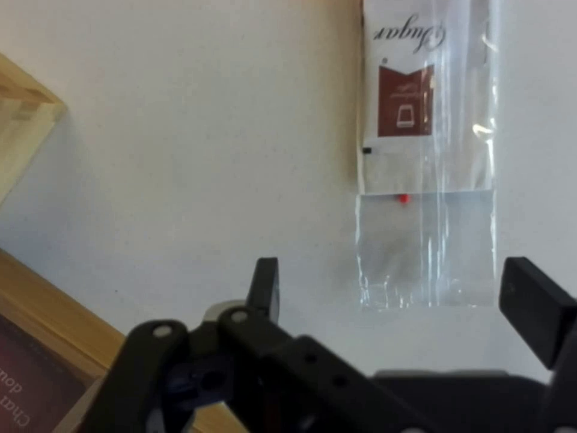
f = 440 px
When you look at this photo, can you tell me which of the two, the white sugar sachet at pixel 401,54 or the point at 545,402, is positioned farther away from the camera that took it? The white sugar sachet at pixel 401,54 is farther.
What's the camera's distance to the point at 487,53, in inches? 7 inches from the camera.
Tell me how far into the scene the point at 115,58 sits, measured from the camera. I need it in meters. Approximately 0.18 meters.
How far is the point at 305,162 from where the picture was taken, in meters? That's 0.18 meters.
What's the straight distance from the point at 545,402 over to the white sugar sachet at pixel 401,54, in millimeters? 130 millimeters
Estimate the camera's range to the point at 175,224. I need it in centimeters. 19 centimeters from the camera.
